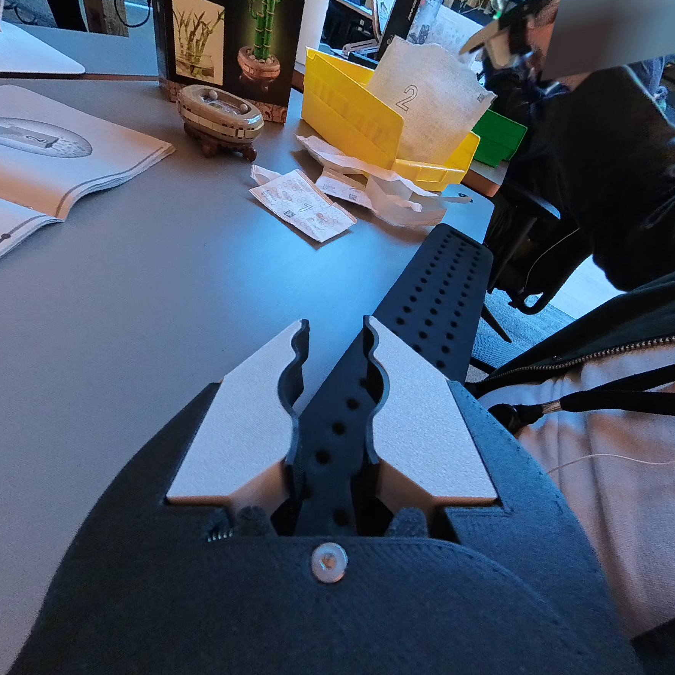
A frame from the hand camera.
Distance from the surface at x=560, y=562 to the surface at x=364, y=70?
about 83.4 centimeters
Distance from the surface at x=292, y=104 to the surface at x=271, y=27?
about 20.1 centimeters
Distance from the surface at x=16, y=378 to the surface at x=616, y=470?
about 36.0 centimeters
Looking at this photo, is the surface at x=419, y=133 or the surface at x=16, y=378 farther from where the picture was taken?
the surface at x=419, y=133
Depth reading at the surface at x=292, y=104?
about 66.7 centimeters
